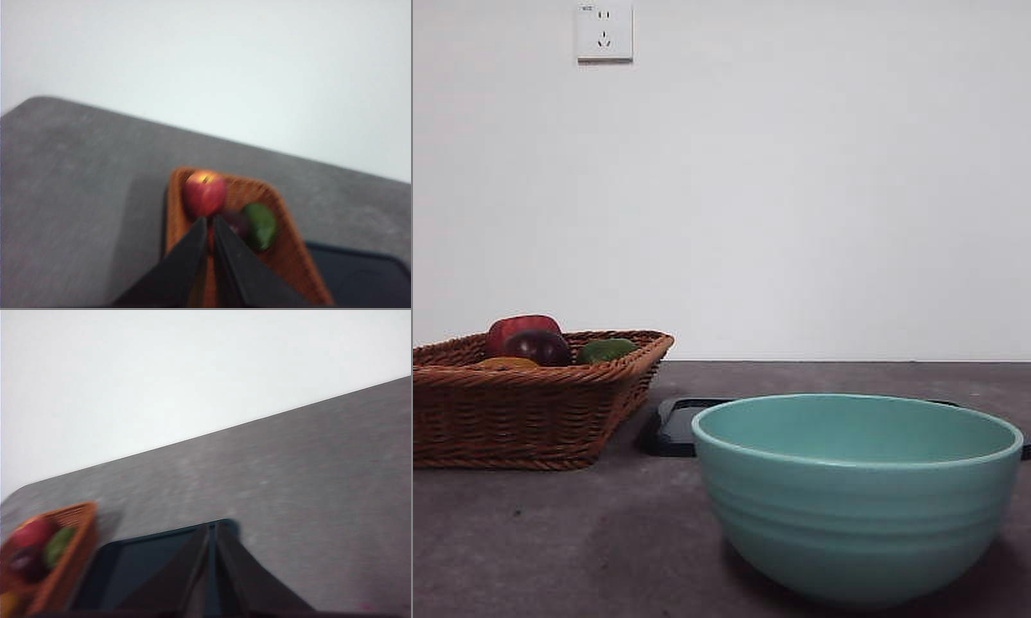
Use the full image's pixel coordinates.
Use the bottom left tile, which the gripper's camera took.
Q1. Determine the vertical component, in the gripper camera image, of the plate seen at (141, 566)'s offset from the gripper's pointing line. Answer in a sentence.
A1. In the wrist camera image, the vertical offset of the plate seen at (141, 566) from the gripper's pointing line is 9.8 inches down.

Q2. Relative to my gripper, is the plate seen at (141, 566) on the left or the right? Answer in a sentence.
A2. The side of the gripper that the plate seen at (141, 566) is on is the left.

